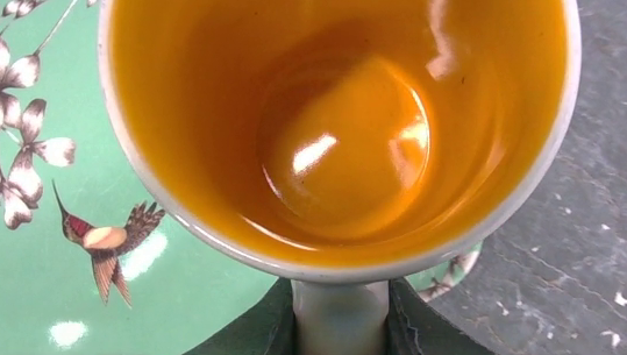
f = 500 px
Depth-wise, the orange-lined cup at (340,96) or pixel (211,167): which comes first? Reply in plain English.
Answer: The orange-lined cup at (340,96) and pixel (211,167) differ in depth, and the closer of them is pixel (211,167).
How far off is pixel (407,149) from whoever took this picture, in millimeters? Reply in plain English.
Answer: Seen from the camera, pixel (407,149) lies at a depth of 152 mm.
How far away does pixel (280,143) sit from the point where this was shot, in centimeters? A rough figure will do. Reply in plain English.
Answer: Pixel (280,143) has a depth from the camera of 16 cm.
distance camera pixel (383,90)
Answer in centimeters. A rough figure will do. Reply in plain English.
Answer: Relative to the camera, pixel (383,90) sits at a depth of 15 cm.
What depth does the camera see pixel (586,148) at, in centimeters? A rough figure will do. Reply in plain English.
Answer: Pixel (586,148) is at a depth of 31 cm.
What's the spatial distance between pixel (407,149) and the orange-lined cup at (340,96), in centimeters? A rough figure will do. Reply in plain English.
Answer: The 3D distance between pixel (407,149) and the orange-lined cup at (340,96) comes to 3 cm.
